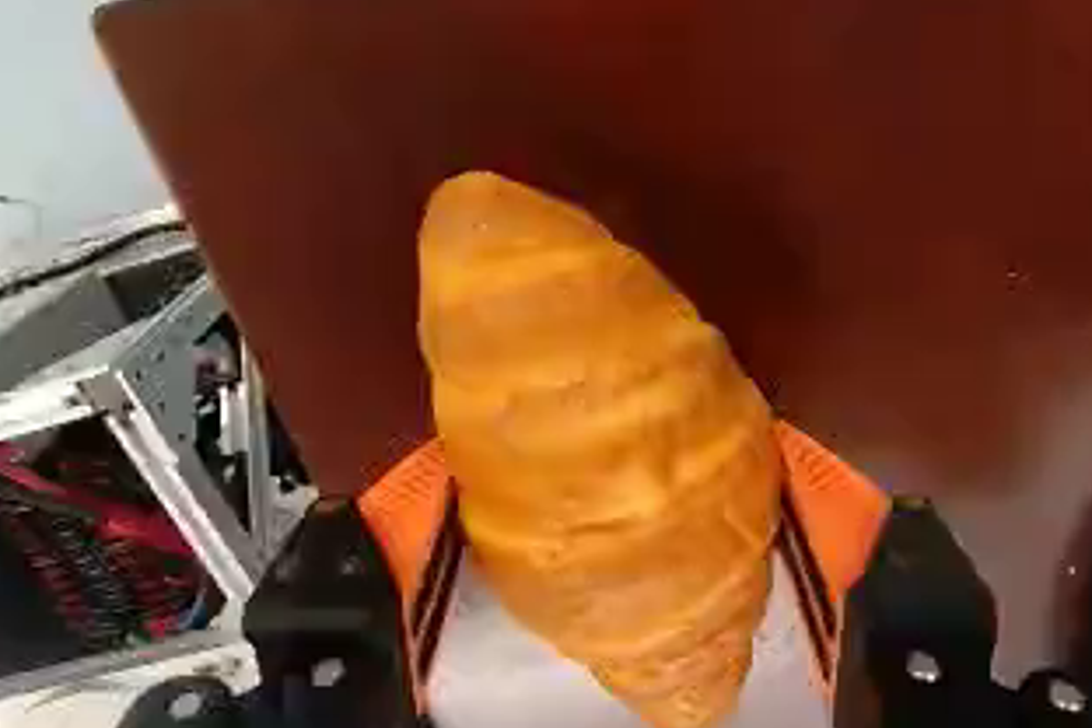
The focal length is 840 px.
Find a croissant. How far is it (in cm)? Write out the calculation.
Location: (610, 453)
Opposite edges: (459, 484), (764, 405)
Apparent size = √((764 − 459)² + (484 − 405)²) = 315 px
True size ≈ 6.3 cm
Depth = focal length × true size / apparent size = 840 × 6.3 / 315 = 16.8 cm
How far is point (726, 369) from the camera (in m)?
0.166
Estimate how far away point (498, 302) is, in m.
0.152
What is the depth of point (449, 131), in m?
0.169
